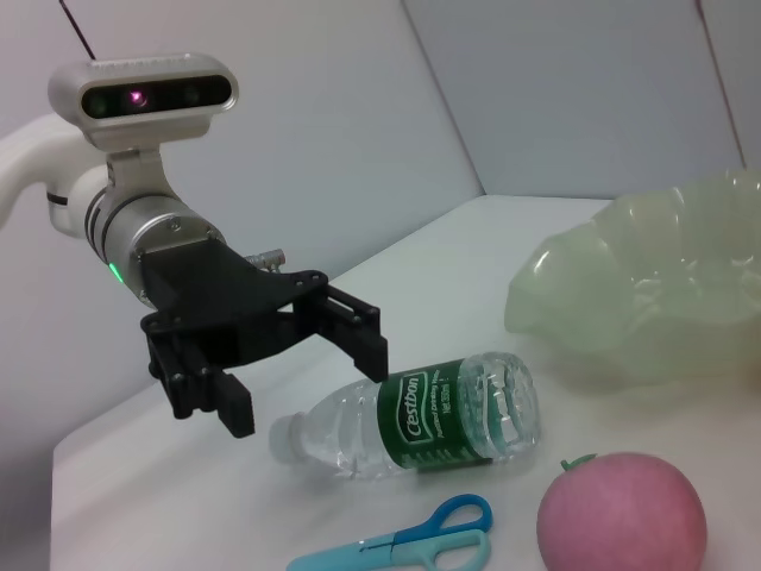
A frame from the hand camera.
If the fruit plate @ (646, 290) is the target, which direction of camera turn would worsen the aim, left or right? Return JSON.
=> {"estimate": "left"}
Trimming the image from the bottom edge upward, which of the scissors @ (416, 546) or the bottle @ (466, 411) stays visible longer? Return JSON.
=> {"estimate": "the bottle"}
